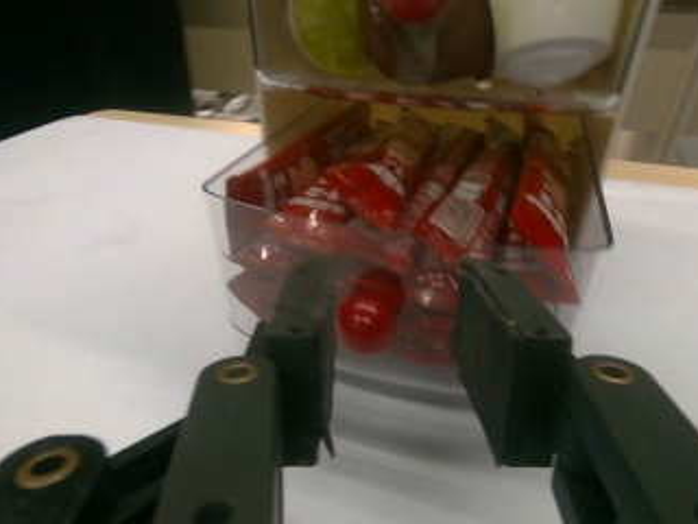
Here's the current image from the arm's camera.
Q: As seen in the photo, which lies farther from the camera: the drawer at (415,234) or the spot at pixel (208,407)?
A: The drawer at (415,234).
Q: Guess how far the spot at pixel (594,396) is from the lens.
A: Approx. 2.5 inches.
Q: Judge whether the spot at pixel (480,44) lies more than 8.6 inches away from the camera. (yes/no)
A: No.
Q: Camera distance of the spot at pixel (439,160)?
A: Approx. 7.6 inches.
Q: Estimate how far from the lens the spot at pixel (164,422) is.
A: Approx. 7.0 inches.
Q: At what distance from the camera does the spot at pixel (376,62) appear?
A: Approx. 6.0 inches.
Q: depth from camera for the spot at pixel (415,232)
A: Approx. 5.9 inches.
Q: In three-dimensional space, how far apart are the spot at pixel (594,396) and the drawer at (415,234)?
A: Approx. 3.6 inches.
